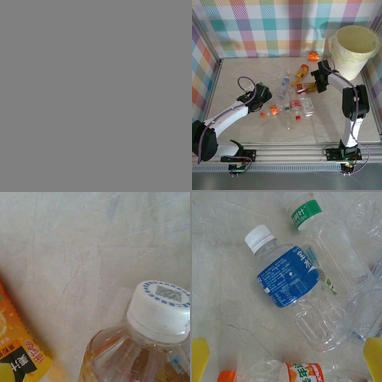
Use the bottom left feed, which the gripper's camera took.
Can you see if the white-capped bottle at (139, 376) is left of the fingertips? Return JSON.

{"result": false}

